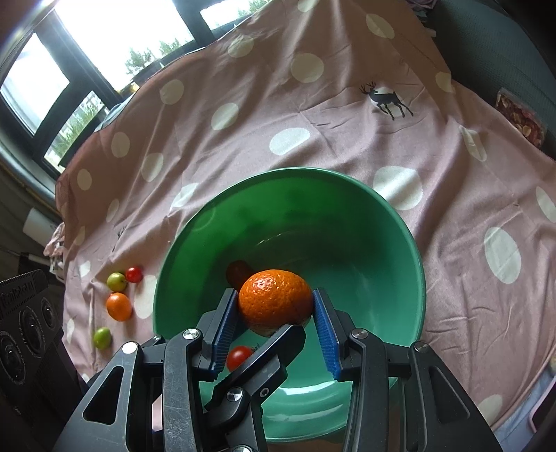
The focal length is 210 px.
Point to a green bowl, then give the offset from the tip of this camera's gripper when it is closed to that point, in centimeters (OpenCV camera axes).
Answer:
[400, 243], offset (7.6, -3.3, -1.0)

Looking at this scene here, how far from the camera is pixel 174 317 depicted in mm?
168

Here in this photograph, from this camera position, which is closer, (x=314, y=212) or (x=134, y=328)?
(x=314, y=212)

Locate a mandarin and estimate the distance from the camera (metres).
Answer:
(275, 299), 0.101 metres

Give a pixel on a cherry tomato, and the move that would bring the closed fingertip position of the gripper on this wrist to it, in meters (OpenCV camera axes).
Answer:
(239, 357), offset (-0.034, 0.067, 0.035)

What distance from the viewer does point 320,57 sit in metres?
0.299

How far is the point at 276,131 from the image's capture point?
0.334m

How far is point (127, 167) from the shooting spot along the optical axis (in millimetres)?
442

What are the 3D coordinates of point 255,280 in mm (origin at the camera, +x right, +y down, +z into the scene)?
(-11, 22, 111)

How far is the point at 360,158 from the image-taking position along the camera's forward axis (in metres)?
0.246

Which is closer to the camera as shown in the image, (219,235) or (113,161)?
(219,235)

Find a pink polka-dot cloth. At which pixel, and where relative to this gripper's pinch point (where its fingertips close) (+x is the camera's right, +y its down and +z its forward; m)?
[313, 122], offset (0.059, -0.229, 0.185)

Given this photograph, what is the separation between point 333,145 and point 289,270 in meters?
0.188

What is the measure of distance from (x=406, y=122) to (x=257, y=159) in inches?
9.99

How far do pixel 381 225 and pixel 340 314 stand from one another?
77 millimetres

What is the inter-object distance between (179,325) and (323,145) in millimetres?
281

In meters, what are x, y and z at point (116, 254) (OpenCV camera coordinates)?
(-0.288, 0.029, 0.306)

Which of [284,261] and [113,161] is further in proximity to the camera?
[113,161]

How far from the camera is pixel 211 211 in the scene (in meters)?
0.196

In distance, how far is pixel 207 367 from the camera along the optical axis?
6.4 cm

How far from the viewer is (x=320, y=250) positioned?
0.206 m

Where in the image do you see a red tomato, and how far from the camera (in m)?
[134,274], 0.284 m
